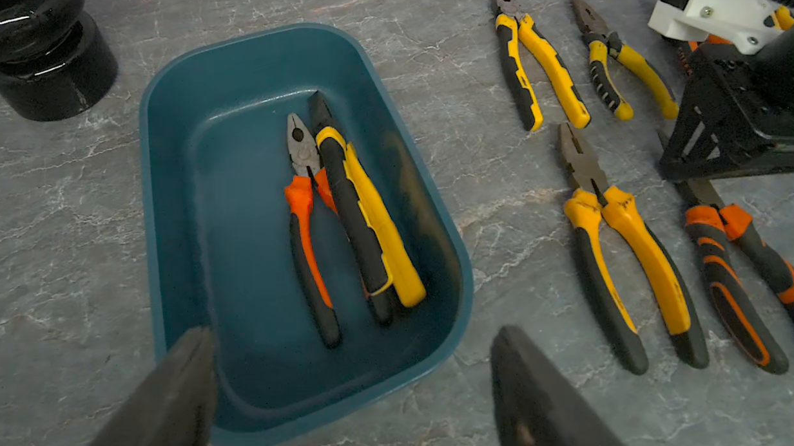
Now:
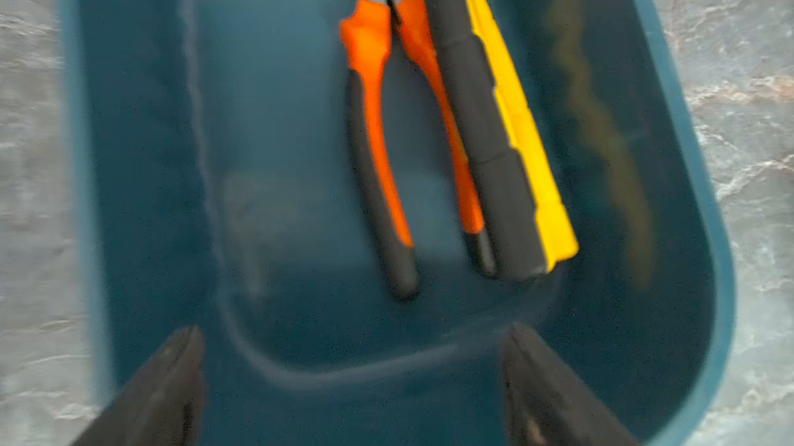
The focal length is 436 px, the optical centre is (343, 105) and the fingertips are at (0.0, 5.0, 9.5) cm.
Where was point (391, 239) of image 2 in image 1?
[321, 307]
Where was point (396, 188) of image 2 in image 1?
[321, 276]
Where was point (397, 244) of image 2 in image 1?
[324, 309]
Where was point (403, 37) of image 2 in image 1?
[320, 192]
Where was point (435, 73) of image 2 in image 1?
[336, 207]
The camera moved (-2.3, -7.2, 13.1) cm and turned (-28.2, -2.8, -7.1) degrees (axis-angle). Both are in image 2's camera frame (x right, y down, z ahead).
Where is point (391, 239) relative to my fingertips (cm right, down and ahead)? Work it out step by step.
Same point in image 1: (321, 307)
Lens distortion: small
With the camera's turn undone = (321, 307) rotated by (28.2, 2.8, 7.1) degrees = (334, 77)
Parallax in y = 77 − 239 = -162 px
Pixels from centre = 77 − 105 = -28 px
Depth = (focal length × move down − pixels from centre × move ahead) / parallax = (436 × (-7.2) − (-28) × 13.1) / (-162) = (-3139.2 − (-366.8)) / (-162) = -2772.4 / (-162) = 17.1 cm
Right of the camera ≈ 1.9 cm
Down from the camera ≈ 4.9 cm
Offset = (right, down, depth) − fingertips = (1.9, 4.9, 17.1) − (0.0, 5.0, 9.5) = (1.9, -0.1, 7.6) cm
If I closed now, would that point be between the fingertips? no
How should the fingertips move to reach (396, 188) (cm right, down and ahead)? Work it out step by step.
Same point in image 1: (321, 276)
Lens distortion: small, but non-square pixels can throw off triangulation
Depth ≈ 17.7 cm
Right of the camera ≈ 2.2 cm
Down from the camera ≈ 3.2 cm
Offset = (right, down, depth) − fingertips = (2.2, 3.2, 17.7) − (0.0, 5.0, 9.5) = (2.2, -1.8, 8.2) cm
If I closed now, would that point be between the fingertips? no
